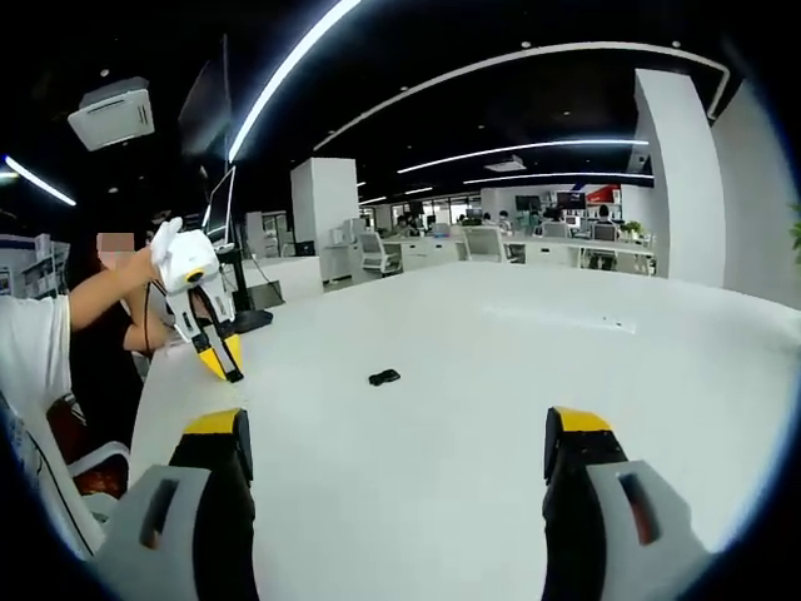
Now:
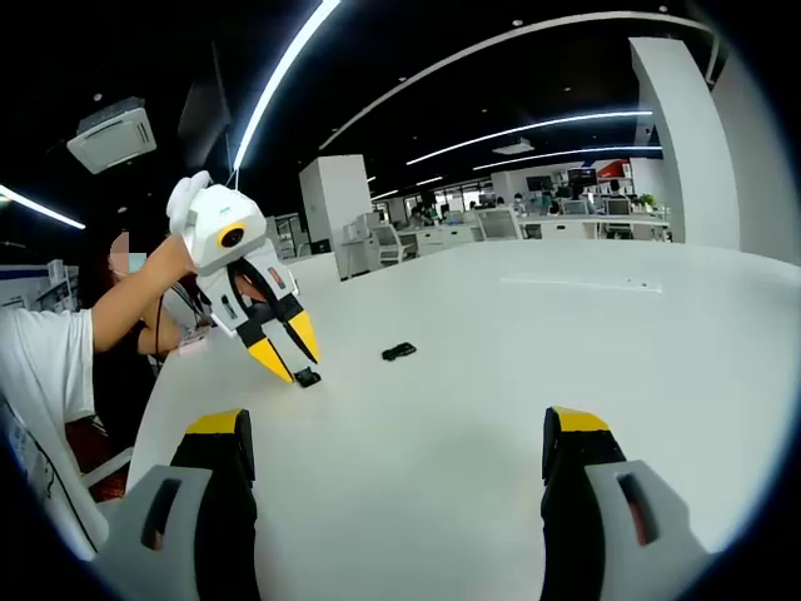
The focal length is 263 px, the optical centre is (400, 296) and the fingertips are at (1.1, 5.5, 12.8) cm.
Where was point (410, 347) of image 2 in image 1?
[395, 374]
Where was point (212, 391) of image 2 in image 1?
[196, 389]
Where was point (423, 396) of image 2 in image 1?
[405, 421]
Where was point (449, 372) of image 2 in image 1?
[429, 400]
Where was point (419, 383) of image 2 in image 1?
[402, 408]
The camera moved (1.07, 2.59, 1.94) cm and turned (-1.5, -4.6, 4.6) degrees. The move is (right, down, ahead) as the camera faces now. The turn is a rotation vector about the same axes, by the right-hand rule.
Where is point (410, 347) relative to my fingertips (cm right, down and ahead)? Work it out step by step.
Match in image 1: (395, 374)
Lens distortion: too large to triangulate
Depth ≈ 25.8 cm
Right of the camera ≈ 1.1 cm
Down from the camera ≈ 5.1 cm
From the fingertips = (right, down, depth) − fingertips = (1.1, 5.1, 25.8) − (1.1, 5.5, 12.8) = (0.0, -0.4, 13.0) cm
Would the fingertips close on that exact spot? no
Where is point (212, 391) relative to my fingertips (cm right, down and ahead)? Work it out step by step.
Match in image 1: (196, 389)
Lens distortion: too large to triangulate
Depth ≈ 23.1 cm
Right of the camera ≈ -21.7 cm
Down from the camera ≈ 10.9 cm
From the fingertips = (right, down, depth) − fingertips = (-21.7, 10.9, 23.1) − (1.1, 5.5, 12.8) = (-22.8, 5.4, 10.3) cm
Would the fingertips close on that exact spot? no
